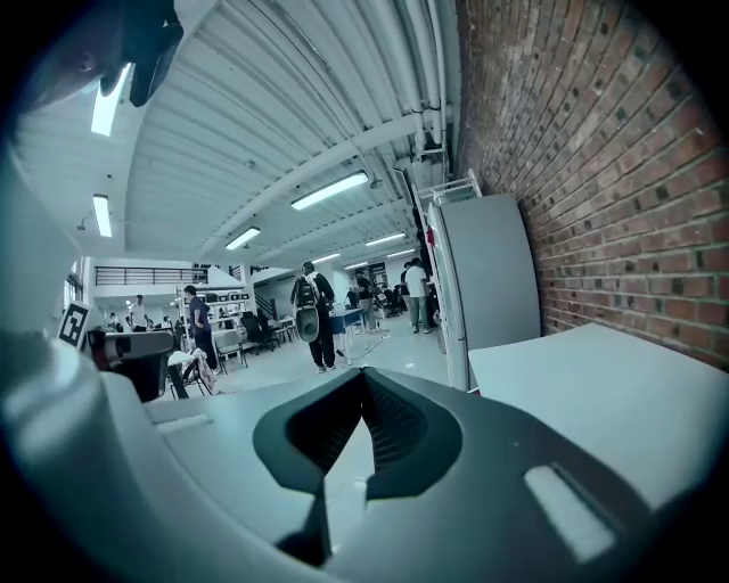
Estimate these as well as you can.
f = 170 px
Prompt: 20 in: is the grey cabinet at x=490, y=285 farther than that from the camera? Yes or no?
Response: yes

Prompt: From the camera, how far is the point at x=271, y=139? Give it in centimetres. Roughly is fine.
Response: 146 cm

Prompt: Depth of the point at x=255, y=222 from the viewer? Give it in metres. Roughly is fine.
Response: 3.09 m

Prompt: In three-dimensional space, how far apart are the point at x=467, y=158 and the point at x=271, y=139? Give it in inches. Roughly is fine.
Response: 85 in

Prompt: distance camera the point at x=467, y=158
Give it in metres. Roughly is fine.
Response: 1.41 m

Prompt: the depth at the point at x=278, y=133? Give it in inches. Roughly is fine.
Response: 55 in

